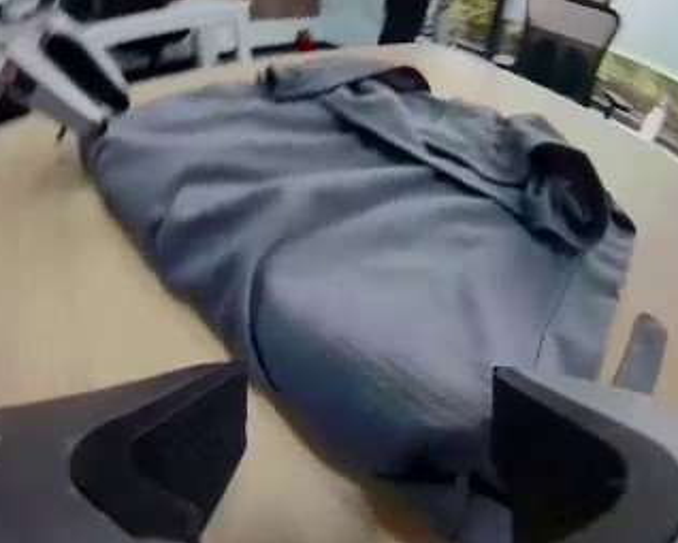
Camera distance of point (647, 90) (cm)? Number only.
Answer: 121.2
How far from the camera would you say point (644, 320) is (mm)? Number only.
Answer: 180
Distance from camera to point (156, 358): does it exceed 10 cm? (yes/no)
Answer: Yes.
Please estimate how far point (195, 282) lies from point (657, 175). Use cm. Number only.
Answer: 56.5
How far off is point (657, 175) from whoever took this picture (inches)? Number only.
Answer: 12.4
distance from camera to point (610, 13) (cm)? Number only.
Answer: 88.8
